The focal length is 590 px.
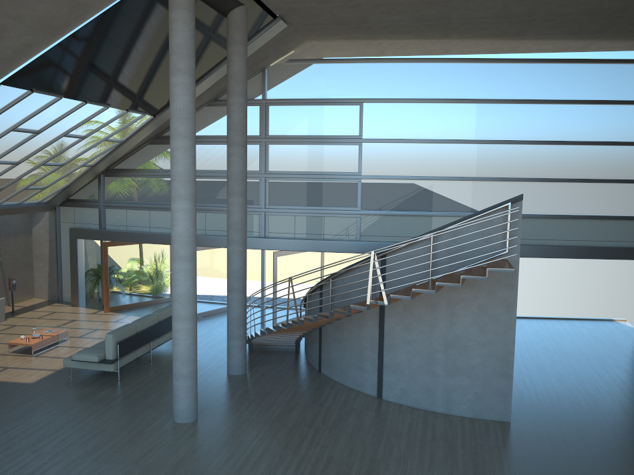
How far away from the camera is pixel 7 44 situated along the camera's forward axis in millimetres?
8471

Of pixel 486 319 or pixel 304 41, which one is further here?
pixel 304 41

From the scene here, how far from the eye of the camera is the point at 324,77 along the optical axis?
14.6 metres

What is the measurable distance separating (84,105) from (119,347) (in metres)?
4.73

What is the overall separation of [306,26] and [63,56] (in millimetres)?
5470

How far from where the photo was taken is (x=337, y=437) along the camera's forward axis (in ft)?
28.8

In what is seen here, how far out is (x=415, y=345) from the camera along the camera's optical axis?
32.4 ft

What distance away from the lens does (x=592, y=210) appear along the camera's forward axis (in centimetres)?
1443

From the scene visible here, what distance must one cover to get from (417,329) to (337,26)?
275 inches

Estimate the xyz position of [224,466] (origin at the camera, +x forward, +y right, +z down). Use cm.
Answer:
(786, -123, 305)

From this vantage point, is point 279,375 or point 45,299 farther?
point 45,299

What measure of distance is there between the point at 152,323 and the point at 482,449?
704 cm

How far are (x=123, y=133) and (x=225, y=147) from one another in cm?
251

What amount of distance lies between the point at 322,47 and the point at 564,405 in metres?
10.1

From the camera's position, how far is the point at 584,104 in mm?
14172

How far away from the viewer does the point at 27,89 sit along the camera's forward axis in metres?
9.92

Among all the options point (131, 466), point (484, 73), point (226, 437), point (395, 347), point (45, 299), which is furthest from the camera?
point (45, 299)

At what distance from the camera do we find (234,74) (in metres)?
10.9

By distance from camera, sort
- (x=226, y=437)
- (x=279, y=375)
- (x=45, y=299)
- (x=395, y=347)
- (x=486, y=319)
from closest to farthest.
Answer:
(x=226, y=437), (x=486, y=319), (x=395, y=347), (x=279, y=375), (x=45, y=299)

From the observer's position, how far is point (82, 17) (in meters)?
8.75

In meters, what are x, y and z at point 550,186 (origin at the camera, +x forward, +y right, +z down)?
(14.41, 5.69, -1.24)

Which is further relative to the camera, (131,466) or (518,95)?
(518,95)

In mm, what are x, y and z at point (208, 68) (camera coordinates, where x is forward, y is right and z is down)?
(12921, -2356, -3686)
